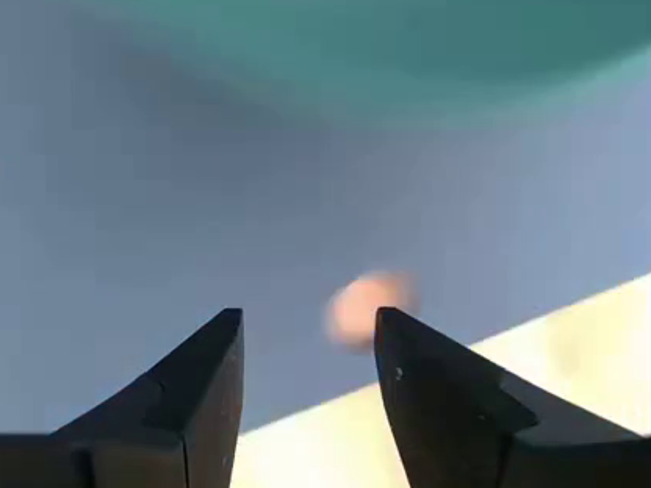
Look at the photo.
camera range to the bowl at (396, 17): 5.4 inches
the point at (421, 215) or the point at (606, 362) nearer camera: the point at (421, 215)
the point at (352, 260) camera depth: 6.1 inches
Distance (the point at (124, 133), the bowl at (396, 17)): 3.1 inches
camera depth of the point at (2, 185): 4.9 inches
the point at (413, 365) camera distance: 3.4 inches
